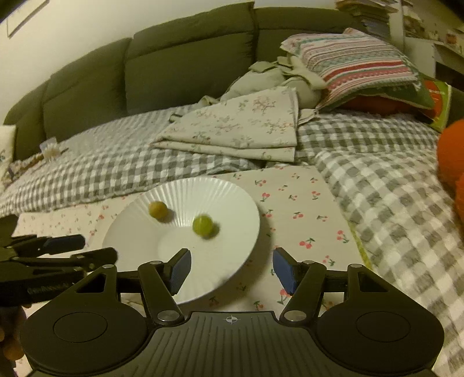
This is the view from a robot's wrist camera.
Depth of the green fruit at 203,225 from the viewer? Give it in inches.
10.7 inches

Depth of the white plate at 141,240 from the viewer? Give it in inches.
11.2 inches

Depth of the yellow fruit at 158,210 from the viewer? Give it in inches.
12.0 inches

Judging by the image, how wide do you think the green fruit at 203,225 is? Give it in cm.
2.7 centimetres

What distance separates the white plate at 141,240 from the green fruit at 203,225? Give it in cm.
9.8 centimetres

